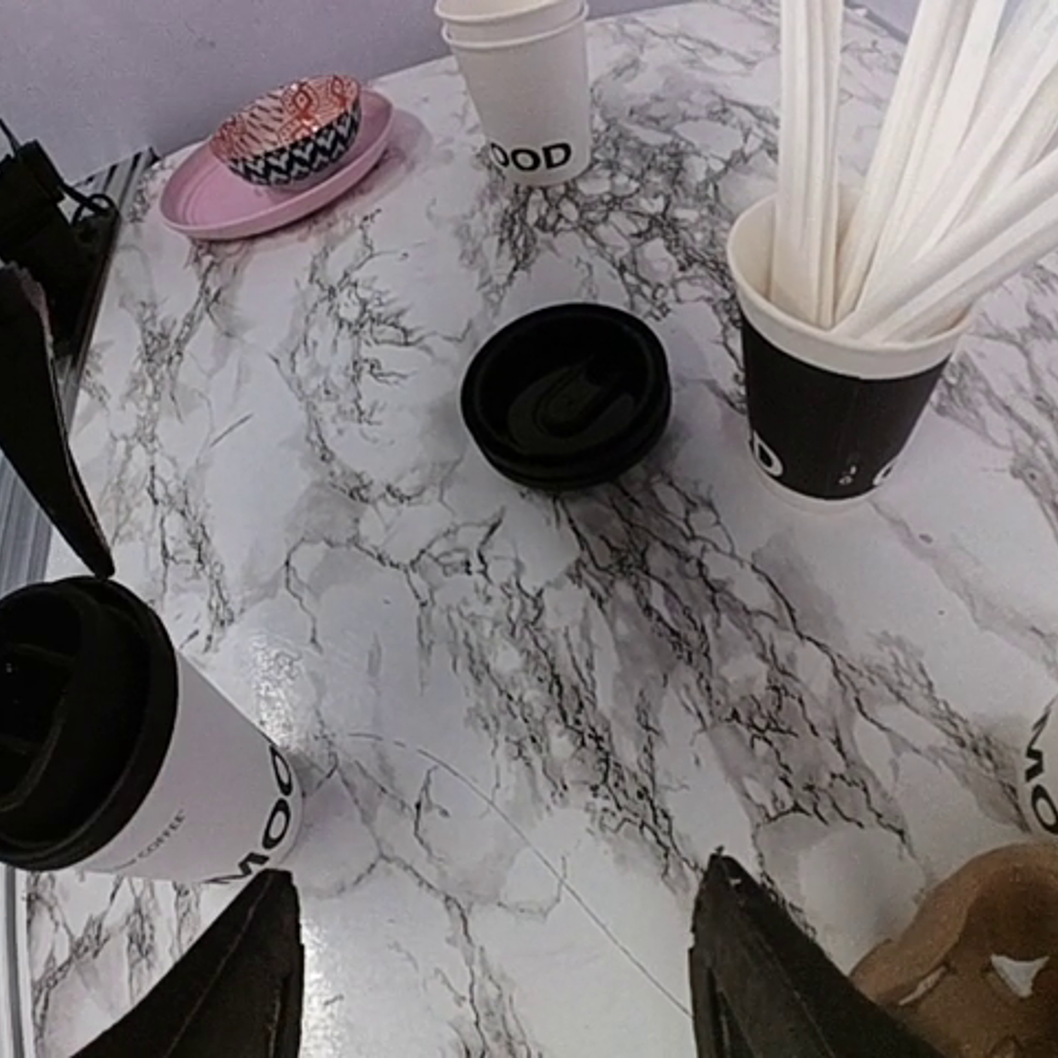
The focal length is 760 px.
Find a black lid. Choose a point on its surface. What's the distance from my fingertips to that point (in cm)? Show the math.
Where the fingertips would meet: pixel (497, 908), depth ≈ 9.4 cm
Black lid: pixel (567, 397), depth ≈ 33.4 cm
Forward = object depth − fingertip depth = 33.4 − 9.4 = 24.0 cm
Right of the fingertips ≈ 3.4 cm
Down from the fingertips ≈ -10.8 cm
Straight-line distance = √(forward² + right² + down²) = √(24.0² + 3.4² + (-10.8)²) = 26.5 cm
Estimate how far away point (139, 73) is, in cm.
60.3
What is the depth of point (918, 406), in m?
0.236
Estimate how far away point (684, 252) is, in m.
0.398
